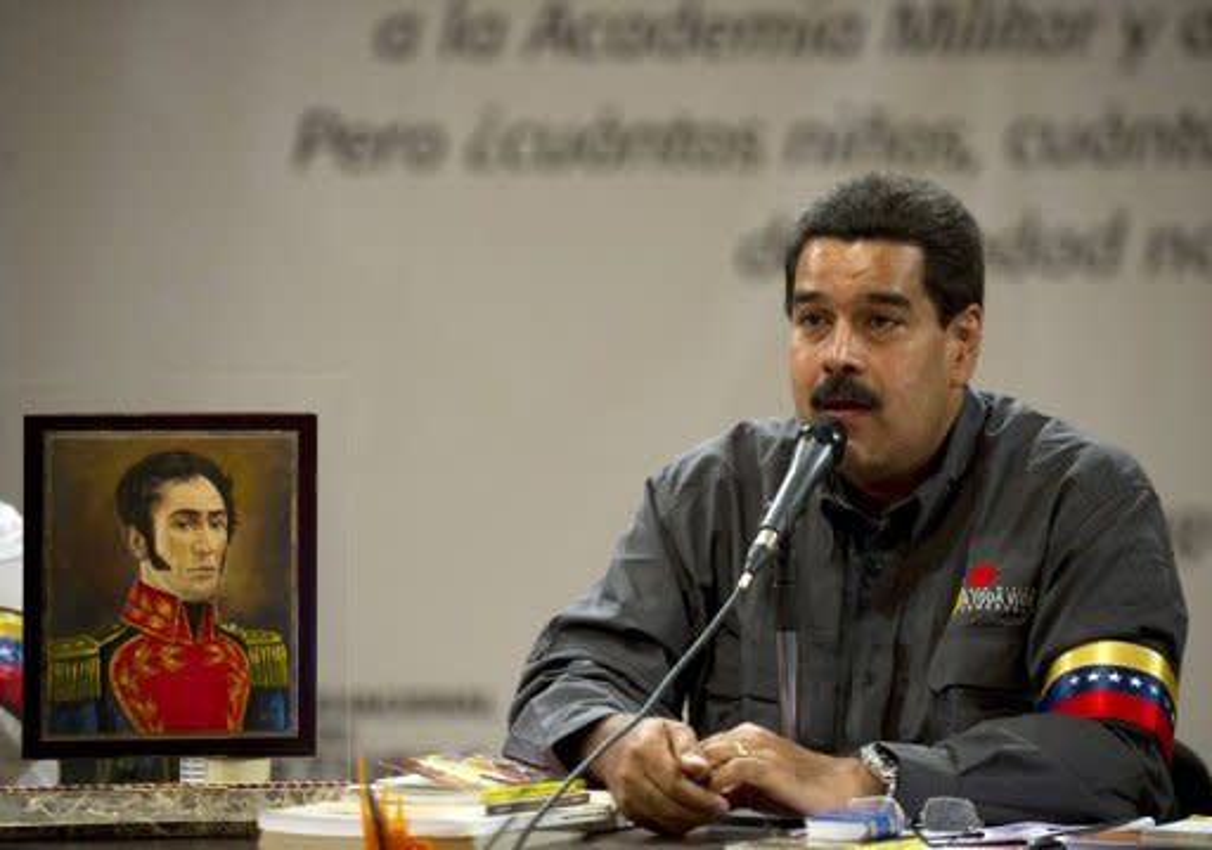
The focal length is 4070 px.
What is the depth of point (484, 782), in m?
4.484
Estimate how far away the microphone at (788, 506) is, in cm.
464.6
